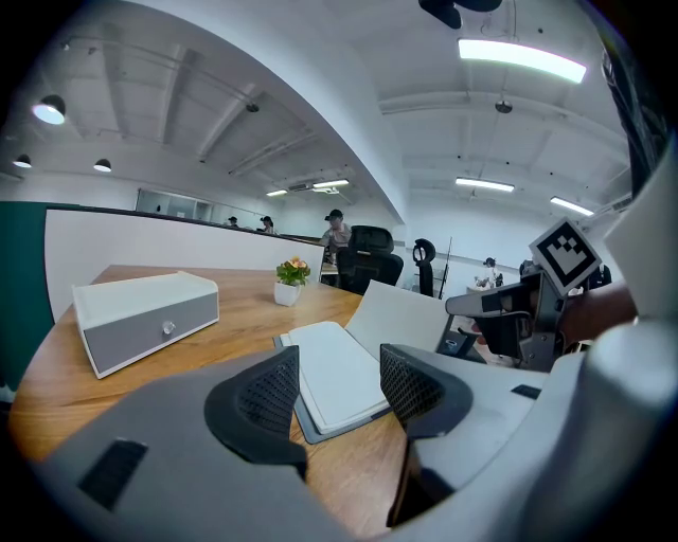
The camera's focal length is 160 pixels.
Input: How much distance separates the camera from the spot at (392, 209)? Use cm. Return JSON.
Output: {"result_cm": 339.0}
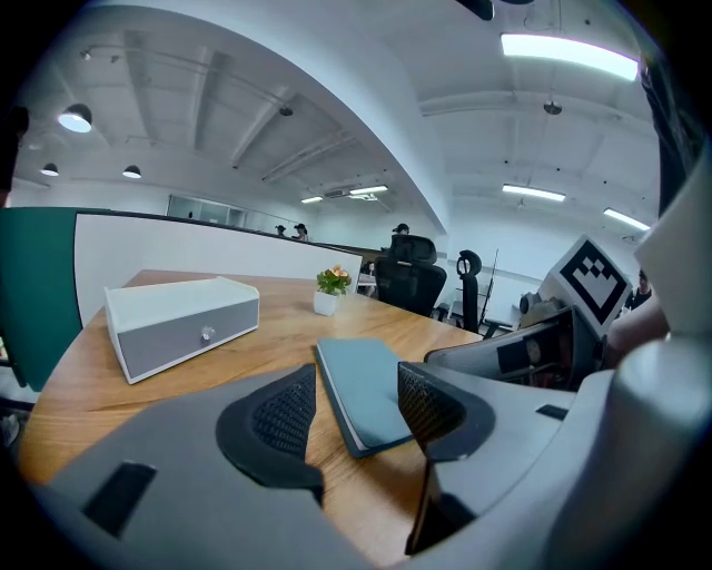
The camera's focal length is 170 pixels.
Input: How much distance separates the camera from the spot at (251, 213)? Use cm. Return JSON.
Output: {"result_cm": 469.9}
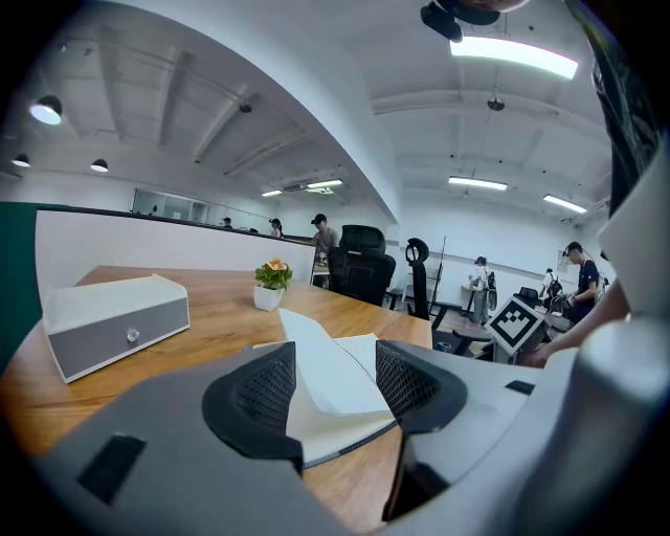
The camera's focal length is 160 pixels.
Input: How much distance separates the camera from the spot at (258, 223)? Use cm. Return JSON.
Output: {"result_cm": 566.6}
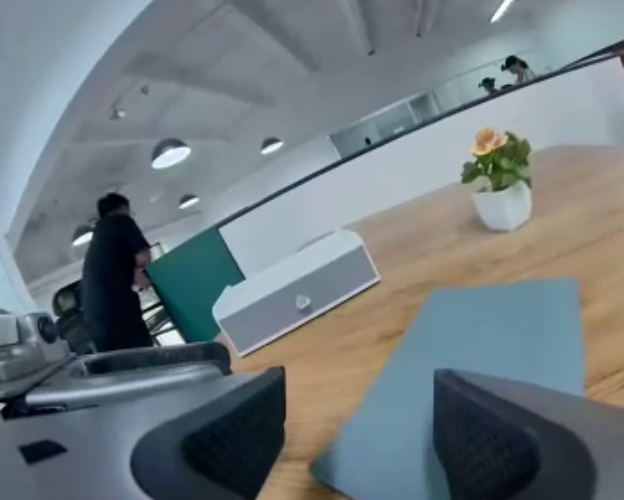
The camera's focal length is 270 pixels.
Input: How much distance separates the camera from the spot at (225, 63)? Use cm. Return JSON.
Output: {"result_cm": 380.6}
